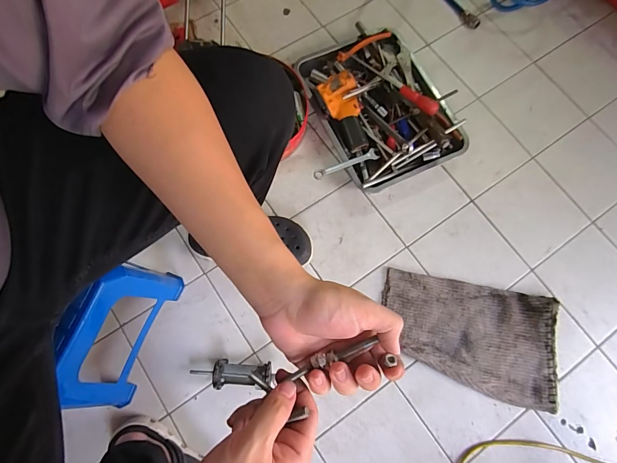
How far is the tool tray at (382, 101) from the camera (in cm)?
81.2
